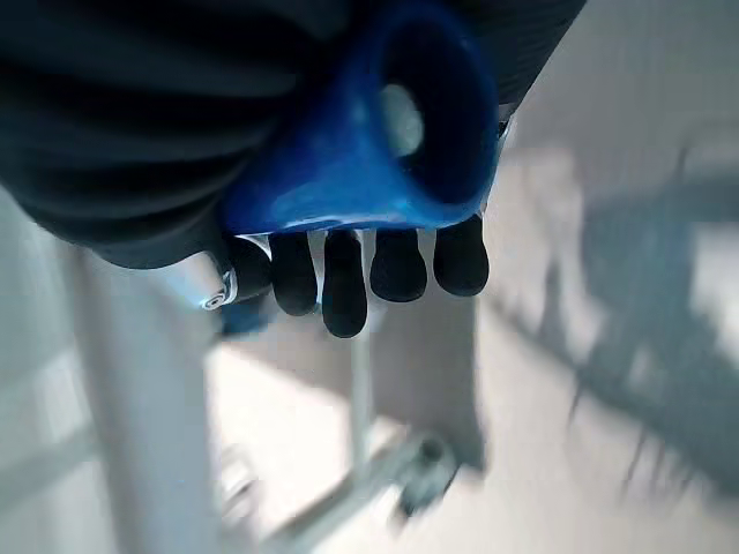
camera-to-spot at (383, 293) distance = 13 cm
further back: the spot at (171, 254) or the spot at (349, 305) = the spot at (349, 305)
depth of the spot at (247, 223) = 9 cm
camera depth of the spot at (626, 221) = 46 cm
